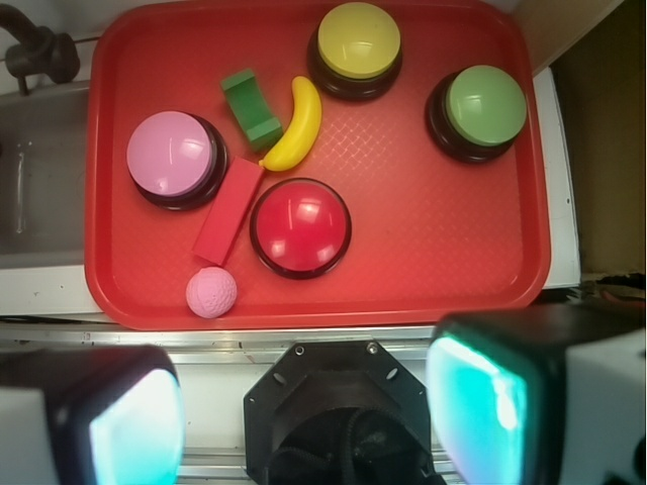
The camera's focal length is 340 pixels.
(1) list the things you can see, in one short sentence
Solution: there's a red tray with pink, yellow, green and red buttons, a toy banana, a green block, a red block and a pink ball, plus a sink, a faucet and parts of a gripper.
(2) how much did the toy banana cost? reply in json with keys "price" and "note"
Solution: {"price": null, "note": "can't tell the price from a photo"}
(3) From the camera's point of view, is the point at [386, 347] more than 60 cm away? Format: JSON
Solution: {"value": false}
(4) Tell me the distance from the camera to the point at [365, 152]. [cm] Format: JSON
Solution: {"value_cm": 29.7}
(5) Compare the depth of the yellow button seen at [359, 42] and the point at [306, 395]; which is closer to the camera? Format: JSON
Solution: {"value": "point at [306, 395]"}
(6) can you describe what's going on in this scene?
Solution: a red tray sits below the camera, holding four domed push buttons along with a toy banana, a couple of blocks and a small textured pink ball. parts of a dark gripper with glowing bluish-green surfaces show at the bottom, and there's a grey sink with a dark faucet off to the left.
